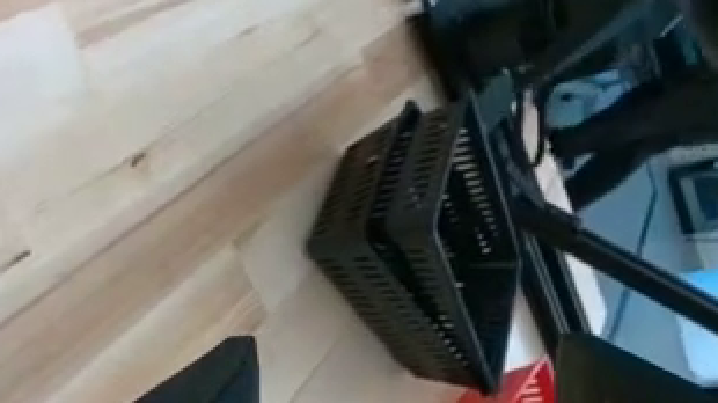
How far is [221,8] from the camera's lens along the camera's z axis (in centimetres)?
41.2

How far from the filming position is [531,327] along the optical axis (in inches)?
26.79

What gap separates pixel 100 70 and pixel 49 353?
127 mm

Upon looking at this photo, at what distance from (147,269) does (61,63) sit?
0.095m

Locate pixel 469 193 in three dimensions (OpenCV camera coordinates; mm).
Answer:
(74, -5, 510)

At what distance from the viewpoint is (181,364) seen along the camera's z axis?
335mm

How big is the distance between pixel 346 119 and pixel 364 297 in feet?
0.401

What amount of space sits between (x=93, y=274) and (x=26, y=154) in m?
0.055

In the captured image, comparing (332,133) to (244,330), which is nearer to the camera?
(244,330)

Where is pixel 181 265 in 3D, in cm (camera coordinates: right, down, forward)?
(-8.3, 3.0, 34.8)

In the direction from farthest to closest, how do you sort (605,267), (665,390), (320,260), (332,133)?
(605,267) → (332,133) → (320,260) → (665,390)

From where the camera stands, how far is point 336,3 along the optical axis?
0.514 metres

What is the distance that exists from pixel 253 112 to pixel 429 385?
0.742 feet

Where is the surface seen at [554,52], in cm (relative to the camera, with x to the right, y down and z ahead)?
(14.9, -11.3, 58.2)

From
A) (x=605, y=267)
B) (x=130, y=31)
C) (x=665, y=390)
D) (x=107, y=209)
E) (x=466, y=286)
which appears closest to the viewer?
(x=665, y=390)

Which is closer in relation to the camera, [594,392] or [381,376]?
[594,392]

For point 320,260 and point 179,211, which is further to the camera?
point 320,260

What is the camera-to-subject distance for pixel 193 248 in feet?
1.172

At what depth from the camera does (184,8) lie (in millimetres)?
386

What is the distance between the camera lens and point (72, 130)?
314mm

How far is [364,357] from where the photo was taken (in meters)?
0.455

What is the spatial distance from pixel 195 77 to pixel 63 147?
9.3cm

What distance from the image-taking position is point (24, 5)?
30.6 cm
